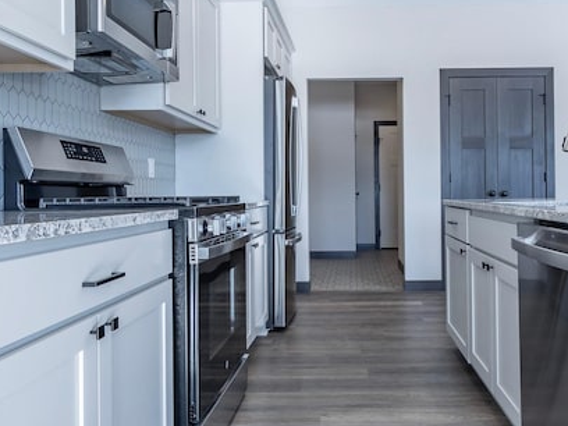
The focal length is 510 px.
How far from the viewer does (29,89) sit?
2.02 meters

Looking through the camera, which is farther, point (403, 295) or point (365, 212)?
point (365, 212)

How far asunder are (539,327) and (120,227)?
1.16 metres

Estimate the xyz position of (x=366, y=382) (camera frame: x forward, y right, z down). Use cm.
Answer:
(252, 41, 83)

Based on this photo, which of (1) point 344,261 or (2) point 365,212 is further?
(2) point 365,212

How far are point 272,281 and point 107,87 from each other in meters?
1.61

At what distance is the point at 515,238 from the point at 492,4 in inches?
154

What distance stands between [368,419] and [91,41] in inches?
69.7

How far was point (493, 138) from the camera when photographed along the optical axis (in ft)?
15.3

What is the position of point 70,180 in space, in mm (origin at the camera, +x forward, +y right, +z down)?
(2119, -822, -132)

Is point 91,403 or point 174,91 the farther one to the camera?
point 174,91

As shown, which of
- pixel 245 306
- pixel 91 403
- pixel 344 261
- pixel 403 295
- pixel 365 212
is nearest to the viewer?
pixel 91 403

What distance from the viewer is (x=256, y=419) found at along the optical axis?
7.17ft

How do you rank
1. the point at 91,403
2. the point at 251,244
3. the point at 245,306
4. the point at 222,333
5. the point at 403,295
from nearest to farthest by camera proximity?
the point at 91,403 → the point at 222,333 → the point at 245,306 → the point at 251,244 → the point at 403,295

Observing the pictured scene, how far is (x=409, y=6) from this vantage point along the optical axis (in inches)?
185

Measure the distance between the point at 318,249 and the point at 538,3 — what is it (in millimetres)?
4276

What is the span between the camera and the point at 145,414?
1540 millimetres

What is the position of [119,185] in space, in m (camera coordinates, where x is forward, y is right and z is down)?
(2.56, -0.77, -0.13)

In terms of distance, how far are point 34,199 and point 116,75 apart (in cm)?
71

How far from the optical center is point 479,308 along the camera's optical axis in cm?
217

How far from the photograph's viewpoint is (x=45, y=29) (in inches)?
60.8

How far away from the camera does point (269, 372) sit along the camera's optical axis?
2.73m

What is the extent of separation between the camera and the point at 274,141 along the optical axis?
3.37 m
